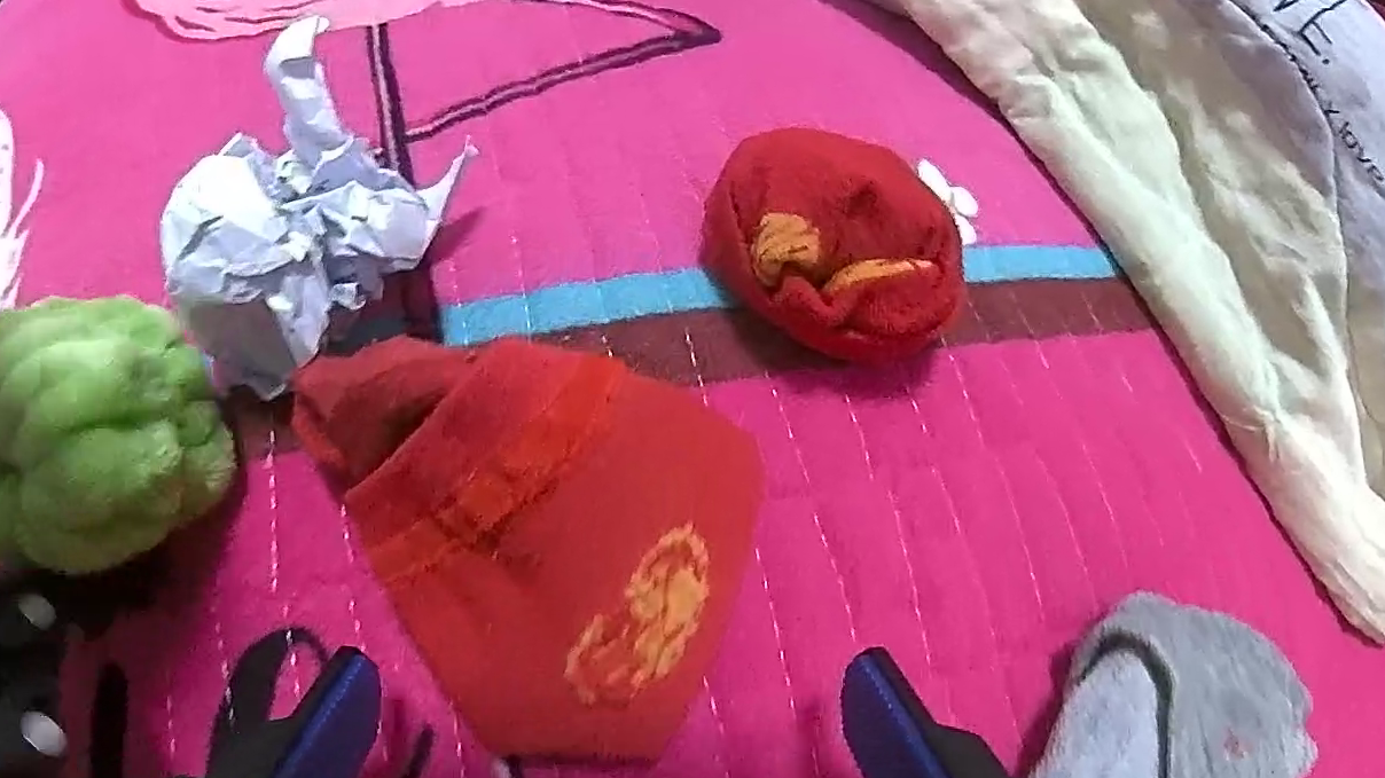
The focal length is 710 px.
- If the grey sock at (1184,715) is nudged a bit to the left in the camera view, does the horizontal gap between it and the orange motif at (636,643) shrink? Answer in JSON.
- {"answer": "yes"}
- If the grey sock at (1184,715) and the orange motif exchange spots in this image, where does the orange motif sit relative to the grey sock at (1184,715), right or left? Answer in JSON.
- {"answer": "right"}
